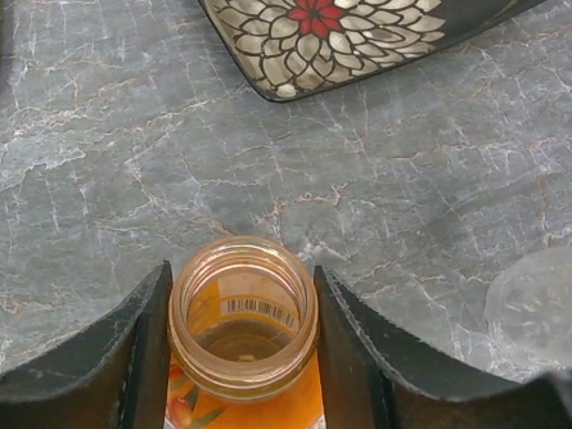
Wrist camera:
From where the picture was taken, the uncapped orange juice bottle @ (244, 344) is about 14.4 centimetres away.
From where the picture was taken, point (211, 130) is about 25.6 centimetres away.
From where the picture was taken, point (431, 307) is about 24.7 centimetres away.
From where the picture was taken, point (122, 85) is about 25.7 centimetres away.
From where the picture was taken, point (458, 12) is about 27.0 centimetres away.
